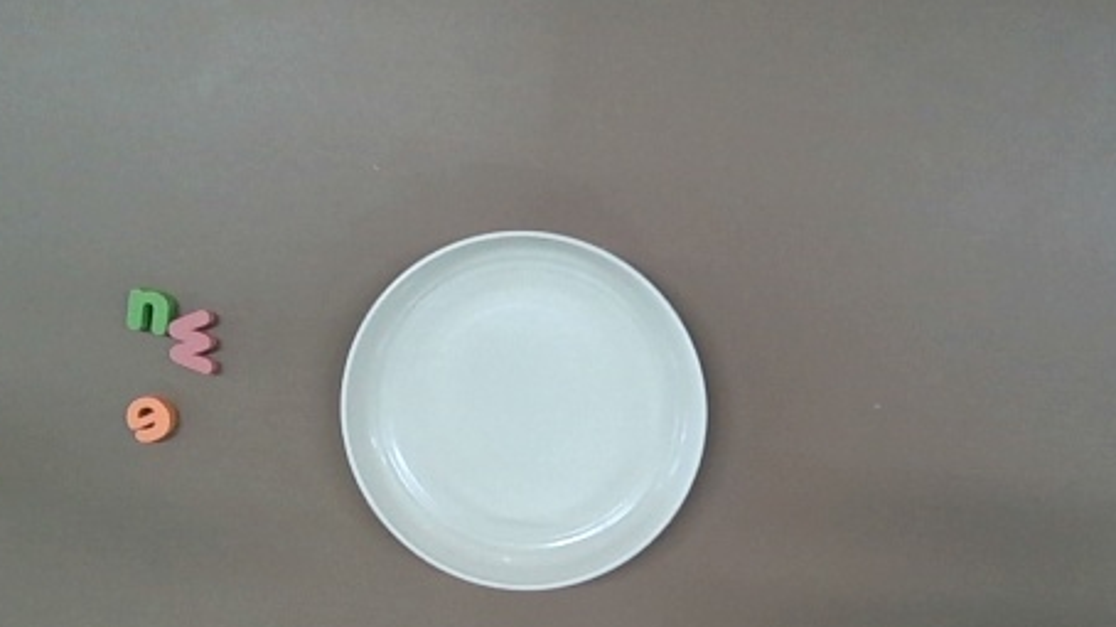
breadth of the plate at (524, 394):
19.9 centimeters
